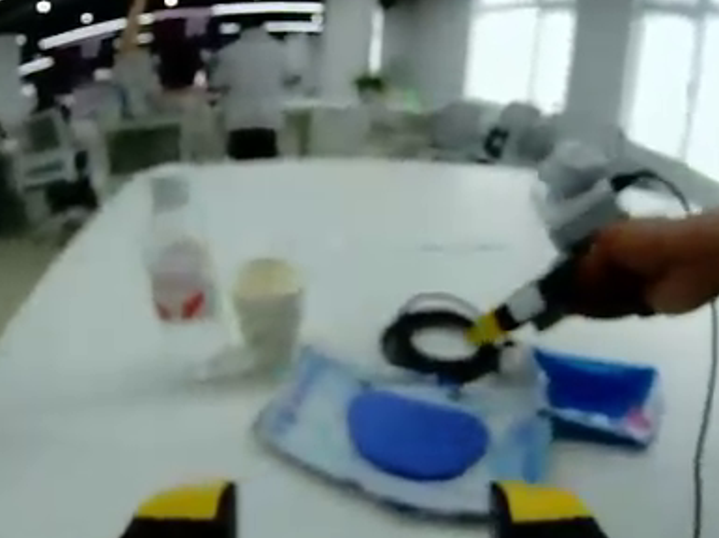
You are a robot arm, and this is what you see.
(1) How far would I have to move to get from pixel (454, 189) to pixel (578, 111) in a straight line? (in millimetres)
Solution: 2607 millimetres
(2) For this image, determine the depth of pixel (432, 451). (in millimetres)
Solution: 253 millimetres
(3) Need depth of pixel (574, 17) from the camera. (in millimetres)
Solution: 2495 millimetres
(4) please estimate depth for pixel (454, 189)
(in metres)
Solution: 0.92 metres
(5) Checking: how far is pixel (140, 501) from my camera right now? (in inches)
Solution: 8 inches
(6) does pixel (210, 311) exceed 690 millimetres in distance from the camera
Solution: no
